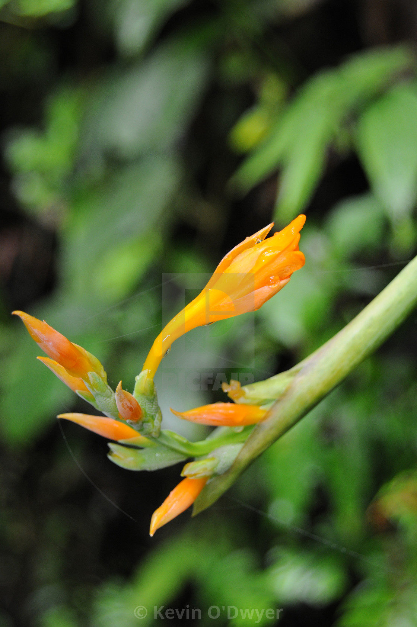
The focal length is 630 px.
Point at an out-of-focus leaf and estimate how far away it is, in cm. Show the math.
Position in the image: (316, 126)
Edges: (246, 190), (397, 49)
Size in the image = √((397 - 246)² + (190 - 49)²) = 207 px
Real size ≈ 10.0 cm
Distance from the camera = focal length · real size / size in the image = 630 · 10.0 / 207 = 30.4 cm
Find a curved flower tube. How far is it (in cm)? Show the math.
Position in the image: (236, 285)
Edges: (144, 364), (304, 221)
Size in the image = √((304 - 144)² + (364 - 221)²) = 215 px
Real size ≈ 4.4 cm
Distance from the camera = focal length · real size / size in the image = 630 · 4.4 / 215 = 12.9 cm
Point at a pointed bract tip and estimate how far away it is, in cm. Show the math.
Position in the image: (102, 425)
Edges: (59, 414), (137, 436)
Size in the image = √((137 - 59)² + (436 - 414)²) = 81 px
Real size ≈ 1.7 cm
Distance from the camera = focal length · real size / size in the image = 630 · 1.7 / 81 = 13.2 cm
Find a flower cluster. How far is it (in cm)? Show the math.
Position in the image: (141, 405)
Edges: (114, 461), (297, 217)
Size in the image = √((297 - 114)² + (461 - 217)²) = 305 px
Real size ≈ 6.2 cm
Distance from the camera = focal length · real size / size in the image = 630 · 6.2 / 305 = 12.8 cm
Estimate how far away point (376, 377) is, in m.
0.324
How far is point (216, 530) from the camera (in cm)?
42.9
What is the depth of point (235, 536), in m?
0.414
